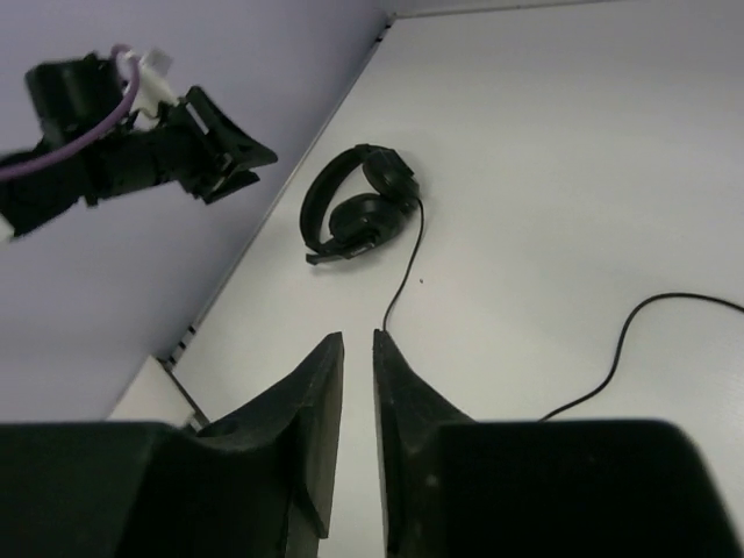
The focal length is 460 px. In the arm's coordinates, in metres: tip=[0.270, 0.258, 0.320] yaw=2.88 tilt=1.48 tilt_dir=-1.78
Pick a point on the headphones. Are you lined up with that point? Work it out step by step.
Headphones: pixel (367, 220)
Where the gripper would land if it went straight down: (577, 482)
Offset right in the picture ≈ -0.146 m
Offset up in the picture ≈ 0.288 m
Picture right, in the arm's axes = (cos(yaw), sin(yaw)) = (cos(2.88), sin(2.88)) = (-0.966, 0.259)
Picture up, in the arm's axes = (-sin(yaw), cos(yaw)) = (-0.259, -0.966)
Move = offset right · picture right + offset up · picture up = -0.146 · (-0.966, 0.259) + 0.288 · (-0.259, -0.966) = (0.066, -0.316) m
Target = tip + move = (0.270, 0.258) + (0.066, -0.316) = (0.336, -0.058) m
Distance to move = √(0.066² + (-0.316)²) = 0.323 m
Lined up (within 0.02 m)? 0.323 ≥ 0.02, so no
